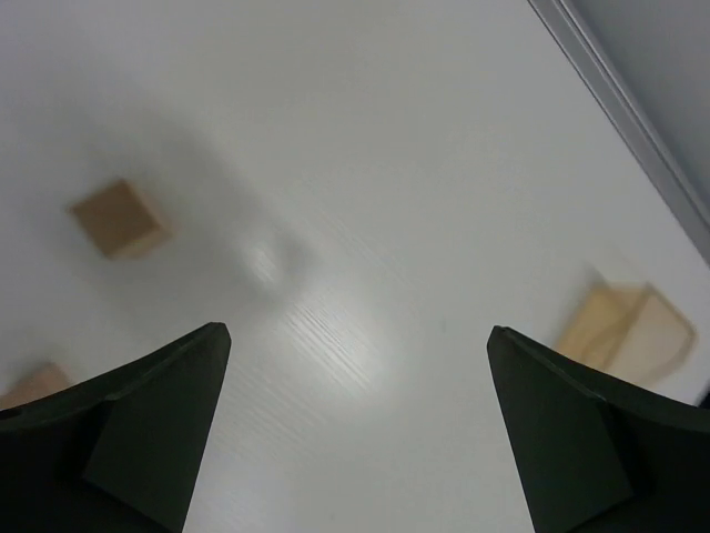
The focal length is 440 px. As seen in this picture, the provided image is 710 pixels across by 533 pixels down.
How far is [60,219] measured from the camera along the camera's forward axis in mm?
300

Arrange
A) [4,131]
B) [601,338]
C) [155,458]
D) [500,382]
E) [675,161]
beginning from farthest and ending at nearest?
1. [675,161]
2. [601,338]
3. [4,131]
4. [500,382]
5. [155,458]

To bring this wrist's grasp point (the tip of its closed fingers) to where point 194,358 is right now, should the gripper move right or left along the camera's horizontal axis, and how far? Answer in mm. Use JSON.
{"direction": "left", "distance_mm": 43}

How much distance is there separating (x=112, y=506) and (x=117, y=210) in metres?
0.247

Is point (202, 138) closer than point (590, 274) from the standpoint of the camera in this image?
Yes

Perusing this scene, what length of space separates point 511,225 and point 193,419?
0.357 m

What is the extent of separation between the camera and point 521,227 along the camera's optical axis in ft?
1.358

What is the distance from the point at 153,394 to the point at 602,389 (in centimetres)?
9.5

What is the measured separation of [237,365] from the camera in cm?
34.4

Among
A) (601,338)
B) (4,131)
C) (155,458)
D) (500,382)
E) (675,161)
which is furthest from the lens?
(675,161)

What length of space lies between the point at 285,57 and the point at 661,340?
17.68 inches

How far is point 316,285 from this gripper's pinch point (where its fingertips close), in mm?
213

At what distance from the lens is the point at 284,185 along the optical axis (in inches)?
13.59

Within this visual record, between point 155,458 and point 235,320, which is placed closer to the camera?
point 155,458

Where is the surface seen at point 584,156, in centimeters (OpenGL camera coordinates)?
(22.0, 11.5, -43.0)

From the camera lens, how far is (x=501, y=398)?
133mm

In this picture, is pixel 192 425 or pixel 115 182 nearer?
pixel 192 425

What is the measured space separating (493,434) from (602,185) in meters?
0.272

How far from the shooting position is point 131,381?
3.60 inches

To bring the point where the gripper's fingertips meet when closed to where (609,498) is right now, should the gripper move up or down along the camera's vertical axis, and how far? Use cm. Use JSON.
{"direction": "down", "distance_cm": 1.8}

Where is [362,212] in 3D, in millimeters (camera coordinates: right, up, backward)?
(-1, 50, -366)

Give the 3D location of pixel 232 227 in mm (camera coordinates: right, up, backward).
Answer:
(-100, 34, -335)

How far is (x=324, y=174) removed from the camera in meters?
0.354

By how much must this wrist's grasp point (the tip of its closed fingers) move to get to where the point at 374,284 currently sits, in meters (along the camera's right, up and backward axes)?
(0.012, 0.011, -0.225)

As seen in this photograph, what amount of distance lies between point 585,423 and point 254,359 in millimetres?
297

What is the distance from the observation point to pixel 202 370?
123 mm

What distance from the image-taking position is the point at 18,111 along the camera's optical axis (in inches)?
11.36
